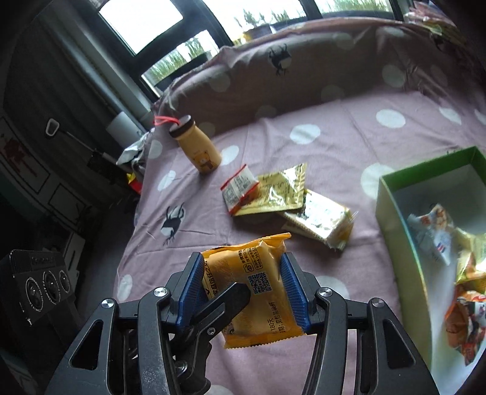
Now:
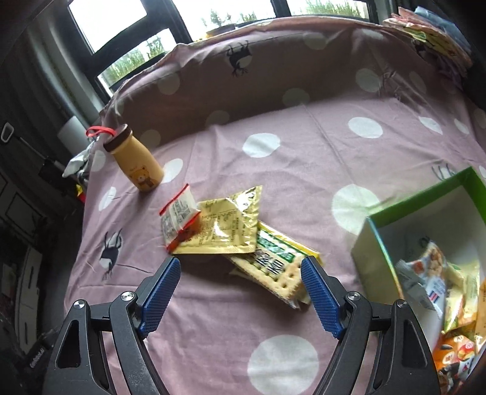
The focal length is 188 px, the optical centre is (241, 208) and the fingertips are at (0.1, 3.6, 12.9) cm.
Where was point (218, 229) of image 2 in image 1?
[274, 194]
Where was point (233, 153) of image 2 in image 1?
[282, 141]
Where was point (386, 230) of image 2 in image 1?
[400, 194]
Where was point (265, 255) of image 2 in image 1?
[309, 210]
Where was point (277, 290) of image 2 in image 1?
[318, 234]
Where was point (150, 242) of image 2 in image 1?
[212, 211]
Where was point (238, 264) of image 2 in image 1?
[289, 217]
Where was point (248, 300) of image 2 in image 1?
[295, 248]
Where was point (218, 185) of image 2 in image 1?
[271, 165]
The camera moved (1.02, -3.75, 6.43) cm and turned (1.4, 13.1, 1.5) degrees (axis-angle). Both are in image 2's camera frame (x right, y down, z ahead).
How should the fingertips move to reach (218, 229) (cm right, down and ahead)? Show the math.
In image 1: (274, 194)
Lens distortion: small
Without the rotation = (274, 194) rotated by (-1.4, -13.1, -1.5) degrees = (230, 199)
Parallax in y = 199 - 229 = -30 px
Pixels from centre = 199 - 208 = -9 px
Depth = (focal length * move down - pixels from centre * move ahead) / parallax = (188 * (-3.75) - (-9) * 6.43) / (-30) = (-705 - (-57.87)) / (-30) = -647.13 / (-30) = 21.6 cm
Right of the camera = (x - centre x) * depth / focal length = (218 - 241) * 21.6 / 188 = -2.6 cm
Down from the camera = (y - centre y) * depth / focal length = (229 - 208) * 21.6 / 188 = 2.4 cm
Offset = (right, down, depth) - fingertips = (-2.6, 2.4, 21.6) - (0.1, 3.6, 12.9) = (-2.7, -1.2, 8.7) cm
If I closed now, would that point be between the fingertips? no
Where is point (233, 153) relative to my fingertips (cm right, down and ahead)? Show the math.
In image 1: (282, 141)
Lens distortion: small
Without the rotation = (282, 141) rotated by (-1.4, -13.1, -1.5) degrees = (237, 147)
Parallax in y = 147 - 153 = -6 px, too small to triangulate
Estimated depth: about 31.5 cm
Right of the camera: about -1.4 cm
Down from the camera: about -9.4 cm
Offset = (right, down, depth) - fingertips = (-1.4, -9.4, 31.5) - (0.1, 3.6, 12.9) = (-1.5, -13.0, 18.6) cm
If I closed now, would that point be between the fingertips? no
